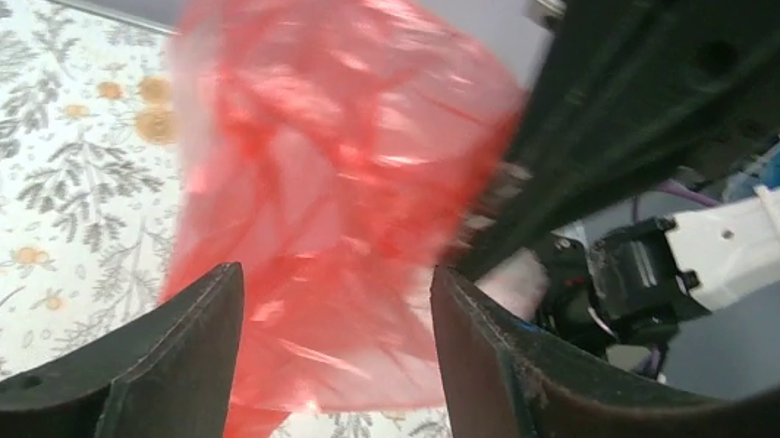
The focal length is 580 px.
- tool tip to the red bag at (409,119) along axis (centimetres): 2.8
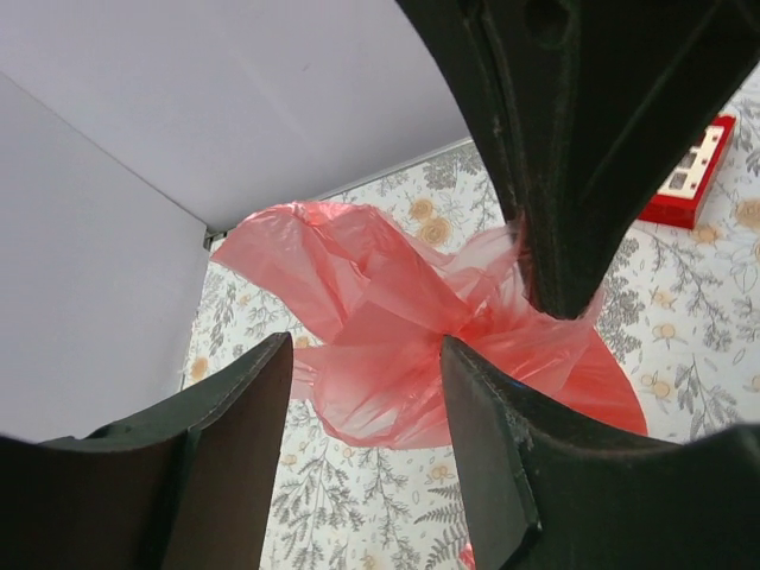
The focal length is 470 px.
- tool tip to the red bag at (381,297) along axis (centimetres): 0.8
